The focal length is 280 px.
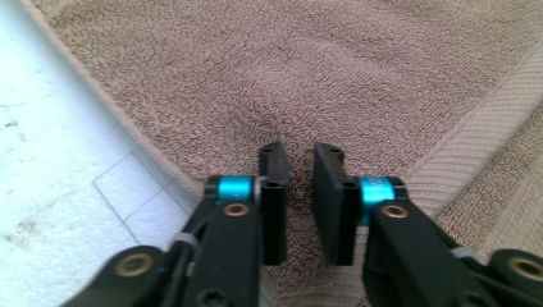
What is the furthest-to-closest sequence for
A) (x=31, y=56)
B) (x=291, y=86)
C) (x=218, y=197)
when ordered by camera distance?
(x=31, y=56) → (x=291, y=86) → (x=218, y=197)

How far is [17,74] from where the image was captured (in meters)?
0.143

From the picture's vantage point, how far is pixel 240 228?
6.3 centimetres

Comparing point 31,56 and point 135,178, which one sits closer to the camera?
point 135,178

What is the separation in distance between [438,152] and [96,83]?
0.148m

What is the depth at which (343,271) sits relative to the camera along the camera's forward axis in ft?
0.285

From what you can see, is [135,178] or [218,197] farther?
[135,178]

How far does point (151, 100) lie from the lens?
0.118m

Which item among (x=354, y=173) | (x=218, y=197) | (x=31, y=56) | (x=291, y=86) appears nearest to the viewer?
(x=218, y=197)

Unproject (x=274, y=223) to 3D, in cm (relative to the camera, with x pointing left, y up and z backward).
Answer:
(-0.1, -1.9, -7.7)

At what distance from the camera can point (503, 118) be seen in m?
0.123

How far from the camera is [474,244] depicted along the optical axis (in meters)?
0.091

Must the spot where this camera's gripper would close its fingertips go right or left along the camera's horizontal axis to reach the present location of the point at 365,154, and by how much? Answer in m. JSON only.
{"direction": "right", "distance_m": 0.027}

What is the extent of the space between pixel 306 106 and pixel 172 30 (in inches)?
3.38

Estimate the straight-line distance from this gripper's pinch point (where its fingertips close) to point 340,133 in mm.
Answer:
24

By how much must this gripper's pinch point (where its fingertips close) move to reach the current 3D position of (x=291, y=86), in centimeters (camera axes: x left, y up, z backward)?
(0.1, 3.9, -1.5)

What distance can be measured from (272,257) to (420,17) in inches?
6.62

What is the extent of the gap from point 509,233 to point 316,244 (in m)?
0.065

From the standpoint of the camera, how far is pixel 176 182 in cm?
10.4

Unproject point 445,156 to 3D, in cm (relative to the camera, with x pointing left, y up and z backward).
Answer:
(-6.7, -0.1, -10.7)

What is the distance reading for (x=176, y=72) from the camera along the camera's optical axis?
5.09 inches

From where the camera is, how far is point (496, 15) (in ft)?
0.556

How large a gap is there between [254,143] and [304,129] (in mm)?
21

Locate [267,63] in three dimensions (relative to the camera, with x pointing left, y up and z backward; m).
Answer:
(0.002, 0.045, -0.138)

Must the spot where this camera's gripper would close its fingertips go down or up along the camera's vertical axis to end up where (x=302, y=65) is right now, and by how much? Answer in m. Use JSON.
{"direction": "up", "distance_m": 0.051}

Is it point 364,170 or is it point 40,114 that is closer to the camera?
point 364,170

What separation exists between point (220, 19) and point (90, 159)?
3.88 inches
